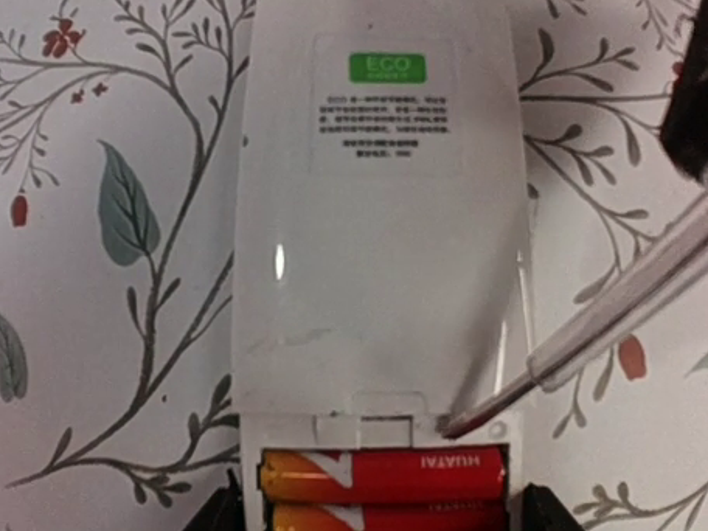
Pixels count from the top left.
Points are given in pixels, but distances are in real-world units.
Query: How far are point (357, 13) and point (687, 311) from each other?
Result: It's about 100 millimeters.
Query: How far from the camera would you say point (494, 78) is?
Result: The depth is 97 millimeters.
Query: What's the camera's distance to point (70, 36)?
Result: It's 123 millimeters away.
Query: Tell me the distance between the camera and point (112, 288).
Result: Roughly 109 millimeters from the viewpoint.
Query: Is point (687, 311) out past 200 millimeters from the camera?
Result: No.
